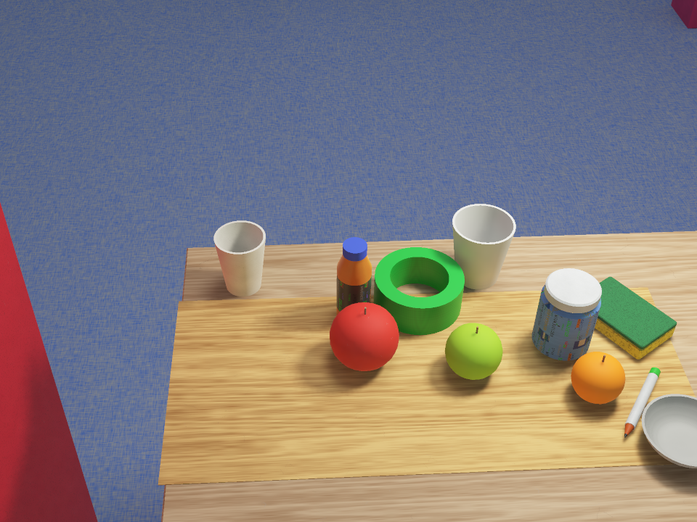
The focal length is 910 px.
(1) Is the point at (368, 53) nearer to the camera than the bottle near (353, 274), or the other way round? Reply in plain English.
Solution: It's the bottle near (353, 274).
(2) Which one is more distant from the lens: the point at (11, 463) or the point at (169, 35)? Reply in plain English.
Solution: The point at (169, 35) is the farther one.
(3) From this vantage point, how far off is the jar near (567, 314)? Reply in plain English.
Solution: Looks like 1072 millimeters.
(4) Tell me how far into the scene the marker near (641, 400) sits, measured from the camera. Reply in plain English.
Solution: About 1066 millimeters.
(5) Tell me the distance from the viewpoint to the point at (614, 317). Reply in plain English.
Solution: Looks like 1149 millimeters.
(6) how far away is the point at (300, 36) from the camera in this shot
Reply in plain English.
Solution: The depth is 3279 millimeters.
